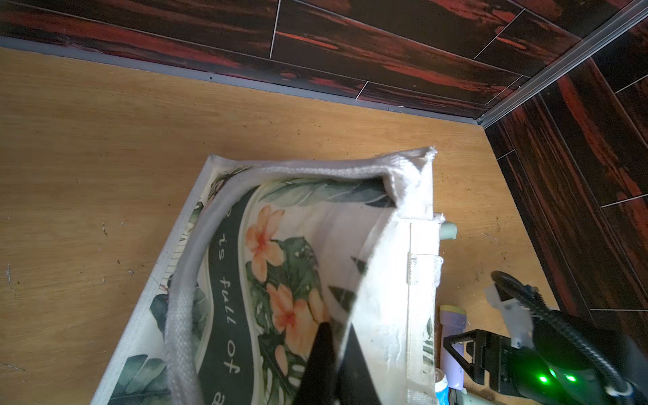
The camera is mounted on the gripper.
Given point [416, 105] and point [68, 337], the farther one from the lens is point [416, 105].
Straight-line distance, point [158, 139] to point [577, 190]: 98.1 cm.
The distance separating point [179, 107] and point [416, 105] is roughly 59.8 cm.
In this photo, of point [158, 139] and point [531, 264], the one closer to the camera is point [158, 139].
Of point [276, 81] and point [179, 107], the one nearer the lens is point [179, 107].
